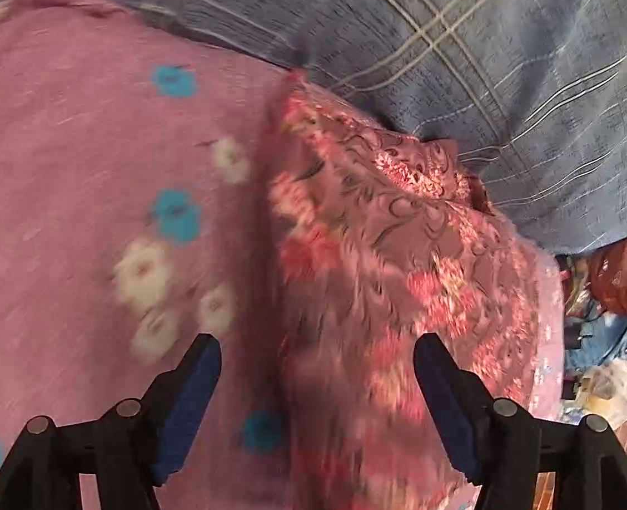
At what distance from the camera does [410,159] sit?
0.22 m

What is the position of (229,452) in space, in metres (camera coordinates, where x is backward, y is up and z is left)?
(-0.124, -0.083, 0.036)

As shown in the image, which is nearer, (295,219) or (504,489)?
(504,489)

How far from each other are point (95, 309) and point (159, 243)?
34mm

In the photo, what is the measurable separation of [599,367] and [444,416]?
2.940 feet

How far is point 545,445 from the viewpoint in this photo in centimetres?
5.8

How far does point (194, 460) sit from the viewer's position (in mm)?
114

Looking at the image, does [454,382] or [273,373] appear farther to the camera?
[273,373]

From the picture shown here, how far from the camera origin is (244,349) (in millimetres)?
135

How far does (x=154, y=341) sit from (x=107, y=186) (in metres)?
0.06

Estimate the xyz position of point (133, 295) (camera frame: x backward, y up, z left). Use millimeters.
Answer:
(-110, -15, 65)

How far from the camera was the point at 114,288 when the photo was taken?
106 mm

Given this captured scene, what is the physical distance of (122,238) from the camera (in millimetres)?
110

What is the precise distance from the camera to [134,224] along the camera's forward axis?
0.11 m

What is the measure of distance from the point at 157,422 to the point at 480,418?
0.08 m

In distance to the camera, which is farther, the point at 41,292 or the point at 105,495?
the point at 41,292

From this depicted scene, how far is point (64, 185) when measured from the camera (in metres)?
0.10

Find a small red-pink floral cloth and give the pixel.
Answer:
(390, 264)
